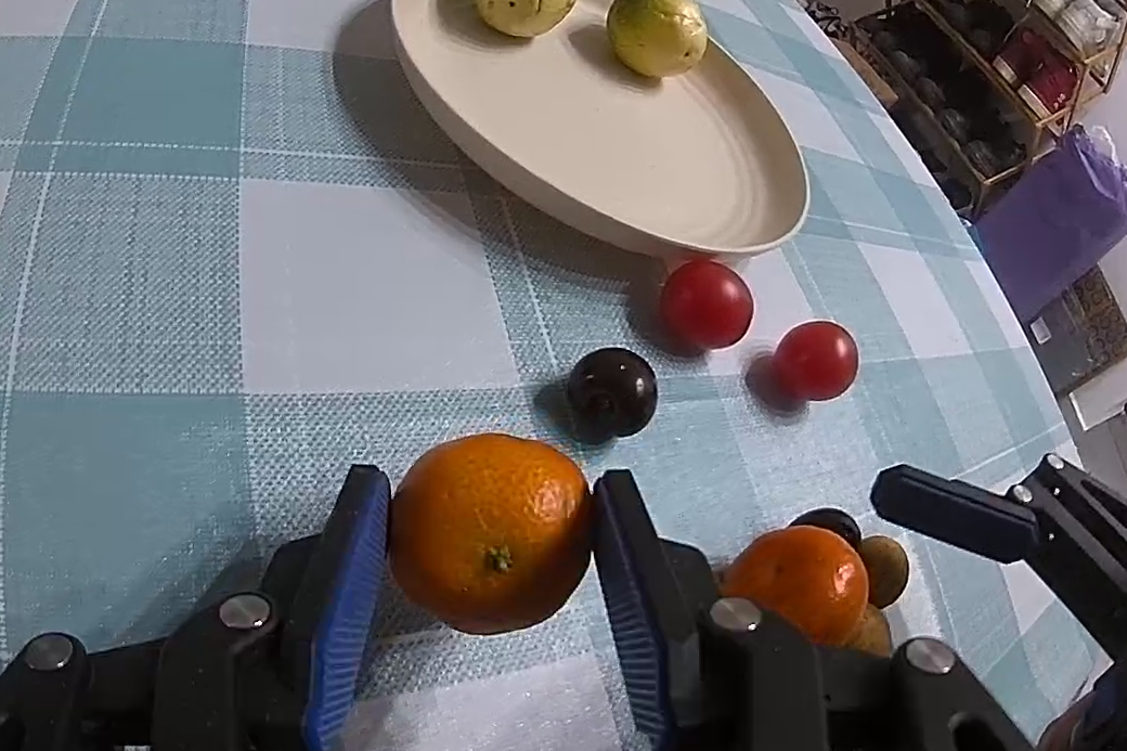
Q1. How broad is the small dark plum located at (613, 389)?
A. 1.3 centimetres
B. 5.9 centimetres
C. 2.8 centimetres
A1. C. 2.8 centimetres

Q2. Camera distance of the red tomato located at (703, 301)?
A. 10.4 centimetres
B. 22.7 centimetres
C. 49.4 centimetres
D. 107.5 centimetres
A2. B. 22.7 centimetres

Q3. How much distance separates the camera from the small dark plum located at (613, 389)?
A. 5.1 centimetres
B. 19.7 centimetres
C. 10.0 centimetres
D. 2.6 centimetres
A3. B. 19.7 centimetres

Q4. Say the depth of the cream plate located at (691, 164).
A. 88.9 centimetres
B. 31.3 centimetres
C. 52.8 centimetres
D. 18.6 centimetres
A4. B. 31.3 centimetres

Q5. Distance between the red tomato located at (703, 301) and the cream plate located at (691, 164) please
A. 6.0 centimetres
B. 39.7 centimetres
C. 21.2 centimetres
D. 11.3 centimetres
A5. D. 11.3 centimetres

